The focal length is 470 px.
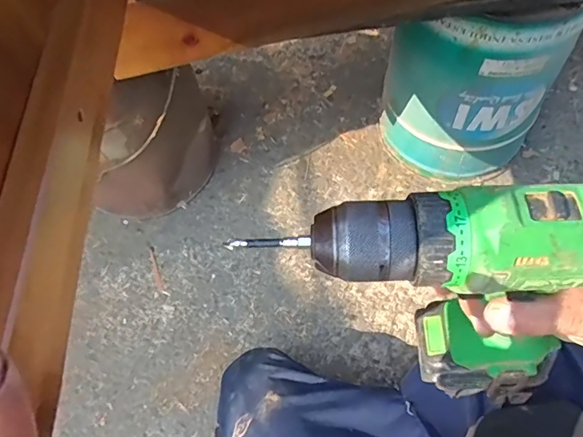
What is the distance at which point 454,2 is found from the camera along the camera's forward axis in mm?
562

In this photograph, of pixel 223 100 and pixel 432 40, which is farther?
pixel 223 100

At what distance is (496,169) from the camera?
0.885 meters

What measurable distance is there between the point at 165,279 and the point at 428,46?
23.23 inches

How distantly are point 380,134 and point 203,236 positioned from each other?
1.357 feet

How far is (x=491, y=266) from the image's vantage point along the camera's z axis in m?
0.207

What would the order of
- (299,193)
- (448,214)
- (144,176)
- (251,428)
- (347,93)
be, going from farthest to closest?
(347,93)
(299,193)
(144,176)
(251,428)
(448,214)

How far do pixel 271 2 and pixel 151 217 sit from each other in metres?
0.552

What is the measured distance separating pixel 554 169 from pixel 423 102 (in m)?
0.348

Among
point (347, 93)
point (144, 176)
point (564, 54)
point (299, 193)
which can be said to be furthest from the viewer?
point (347, 93)

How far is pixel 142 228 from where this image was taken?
0.926 meters

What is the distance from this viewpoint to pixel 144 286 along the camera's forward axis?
34.20 inches

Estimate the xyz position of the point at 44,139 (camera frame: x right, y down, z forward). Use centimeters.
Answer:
(-12.7, -4.1, 25.4)

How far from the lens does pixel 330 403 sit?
586 mm

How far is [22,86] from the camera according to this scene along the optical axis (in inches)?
10.39

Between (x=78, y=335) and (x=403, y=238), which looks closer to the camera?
(x=403, y=238)

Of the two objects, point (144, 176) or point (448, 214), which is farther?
point (144, 176)

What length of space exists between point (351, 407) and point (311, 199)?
440mm

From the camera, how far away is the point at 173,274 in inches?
34.17

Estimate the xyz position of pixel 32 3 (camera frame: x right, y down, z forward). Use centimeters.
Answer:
(-14.5, -12.1, 27.7)

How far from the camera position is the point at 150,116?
714 millimetres

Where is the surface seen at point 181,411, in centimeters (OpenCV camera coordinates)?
(-17.3, 30.6, 76.1)

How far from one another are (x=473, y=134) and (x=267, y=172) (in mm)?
402
